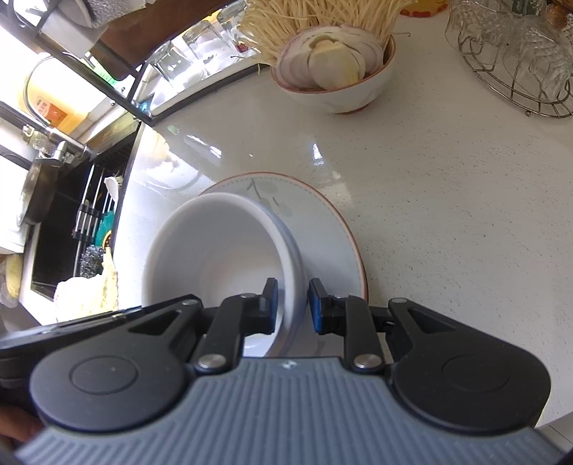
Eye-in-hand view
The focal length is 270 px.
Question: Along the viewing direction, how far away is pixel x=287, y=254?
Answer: 12.2 centimeters

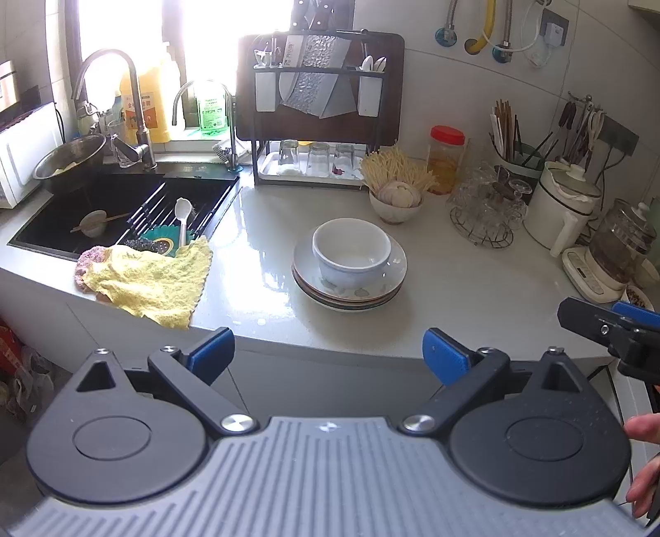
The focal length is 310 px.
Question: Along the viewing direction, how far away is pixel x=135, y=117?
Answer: 71.9 centimeters

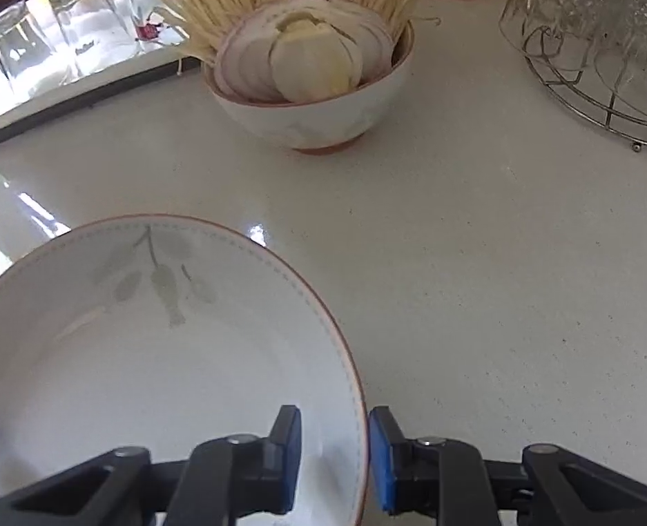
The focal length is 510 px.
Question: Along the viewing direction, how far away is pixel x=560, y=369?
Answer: 21.0 centimeters

